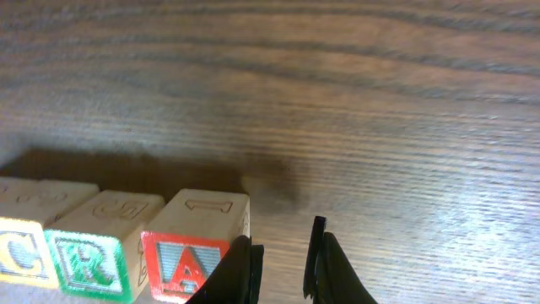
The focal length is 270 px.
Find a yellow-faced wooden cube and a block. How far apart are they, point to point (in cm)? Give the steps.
Yellow-faced wooden cube: at (36, 202), depth ~ 10.7 cm
Block: at (201, 220), depth ~ 9.5 cm
Offset across the image ~ 6.8 cm
Depth offset = 10.7 - 9.5 = 1.2 cm
Distance = sqrt(offset across the image**2 + depth offset**2) = sqrt(6.8**2 + 1.2**2) = 6.9 cm
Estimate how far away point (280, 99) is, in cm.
9.8
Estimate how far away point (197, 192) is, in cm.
11.2
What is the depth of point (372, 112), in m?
0.10
